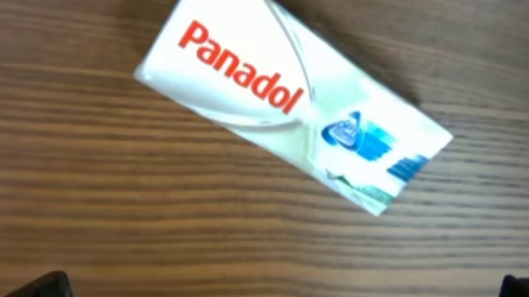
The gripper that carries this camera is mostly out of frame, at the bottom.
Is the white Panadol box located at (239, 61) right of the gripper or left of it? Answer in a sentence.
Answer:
With respect to the fingers, the white Panadol box located at (239, 61) is located on the left.
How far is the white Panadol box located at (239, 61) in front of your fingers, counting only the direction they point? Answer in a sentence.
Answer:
The approach-axis offset between the TCP and the white Panadol box located at (239, 61) is 8.2 cm.
